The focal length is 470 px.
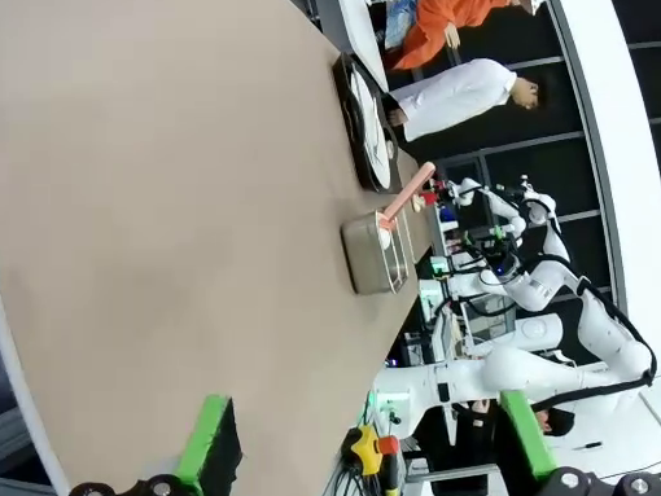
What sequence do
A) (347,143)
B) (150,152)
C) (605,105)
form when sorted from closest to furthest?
(150,152) < (347,143) < (605,105)

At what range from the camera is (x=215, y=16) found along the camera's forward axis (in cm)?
41.7

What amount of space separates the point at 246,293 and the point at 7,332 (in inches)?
8.75

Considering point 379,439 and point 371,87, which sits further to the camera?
point 371,87

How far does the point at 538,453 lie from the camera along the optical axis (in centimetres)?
10.6

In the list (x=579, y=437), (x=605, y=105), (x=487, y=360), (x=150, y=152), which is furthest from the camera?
(x=605, y=105)

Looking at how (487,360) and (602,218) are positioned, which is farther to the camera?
(602,218)

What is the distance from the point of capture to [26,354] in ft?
0.562

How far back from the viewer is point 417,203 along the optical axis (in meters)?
2.661

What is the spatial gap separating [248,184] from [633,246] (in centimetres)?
475.3

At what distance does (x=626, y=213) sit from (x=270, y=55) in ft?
15.115

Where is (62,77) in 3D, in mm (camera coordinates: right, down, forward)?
(-149, -96, 220)

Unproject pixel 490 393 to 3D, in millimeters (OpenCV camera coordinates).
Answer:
(387, 352, 1060)

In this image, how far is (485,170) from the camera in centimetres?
488.6

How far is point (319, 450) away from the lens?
43.5cm

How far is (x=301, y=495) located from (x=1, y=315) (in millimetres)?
303

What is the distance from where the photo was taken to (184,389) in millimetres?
273

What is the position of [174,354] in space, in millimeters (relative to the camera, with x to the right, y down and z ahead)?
(-96, 64, 272)

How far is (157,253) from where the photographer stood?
0.280 metres

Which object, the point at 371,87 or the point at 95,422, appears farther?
the point at 371,87

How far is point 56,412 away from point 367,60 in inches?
57.62

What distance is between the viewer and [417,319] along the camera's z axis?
7.167ft

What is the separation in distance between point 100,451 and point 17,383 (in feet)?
0.176
